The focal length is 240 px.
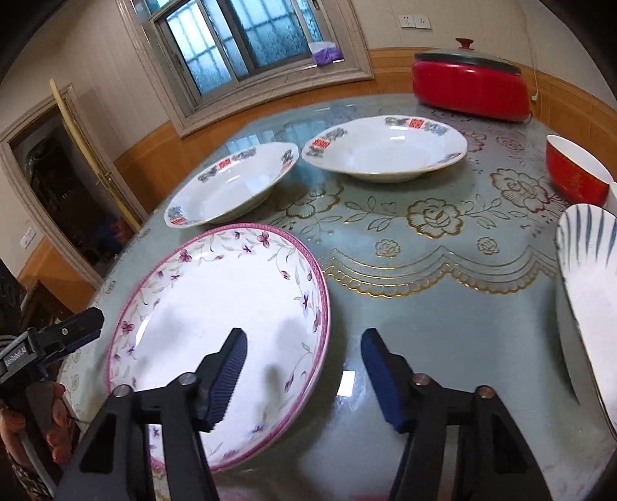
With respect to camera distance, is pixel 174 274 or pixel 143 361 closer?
pixel 143 361

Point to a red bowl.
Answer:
(575, 174)

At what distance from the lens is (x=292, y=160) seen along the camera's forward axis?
0.892ft

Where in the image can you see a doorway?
[66, 192]

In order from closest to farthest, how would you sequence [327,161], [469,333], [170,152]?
[469,333]
[327,161]
[170,152]

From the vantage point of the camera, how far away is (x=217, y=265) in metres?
0.226

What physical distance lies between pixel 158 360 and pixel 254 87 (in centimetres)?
155.8

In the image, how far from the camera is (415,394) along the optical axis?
0.068 metres

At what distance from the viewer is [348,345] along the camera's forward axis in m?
0.149

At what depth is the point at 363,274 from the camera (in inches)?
7.15

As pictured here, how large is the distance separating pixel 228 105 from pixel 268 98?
299 mm

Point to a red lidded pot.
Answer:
(470, 87)

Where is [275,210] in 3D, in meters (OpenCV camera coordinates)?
(-0.033, -0.071, 0.277)

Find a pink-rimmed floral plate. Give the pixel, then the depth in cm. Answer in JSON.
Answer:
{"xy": [216, 331], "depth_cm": 17.8}

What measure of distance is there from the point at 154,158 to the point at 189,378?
7.557 ft

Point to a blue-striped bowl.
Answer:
[590, 277]

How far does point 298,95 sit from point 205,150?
85.2cm

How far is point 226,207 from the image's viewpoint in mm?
310

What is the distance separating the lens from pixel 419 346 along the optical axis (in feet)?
0.433

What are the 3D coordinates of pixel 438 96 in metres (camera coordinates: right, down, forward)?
(0.297, -0.381, 0.352)

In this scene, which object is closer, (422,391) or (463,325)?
(422,391)

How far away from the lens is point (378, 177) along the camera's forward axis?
225mm
